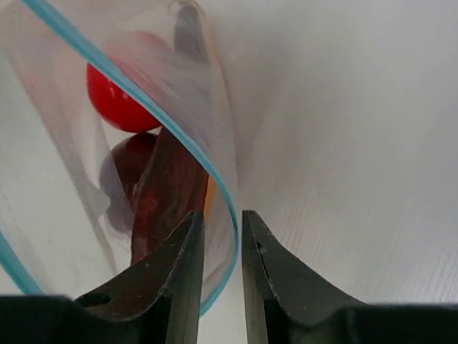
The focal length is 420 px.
If this photo were printed as a transparency, would the bag at column 12, row 134 appear on the left or right when viewed face-up?

left

Suppose the bag at column 12, row 134 gets nudged to the right in the picture; would it end up more centred?

yes

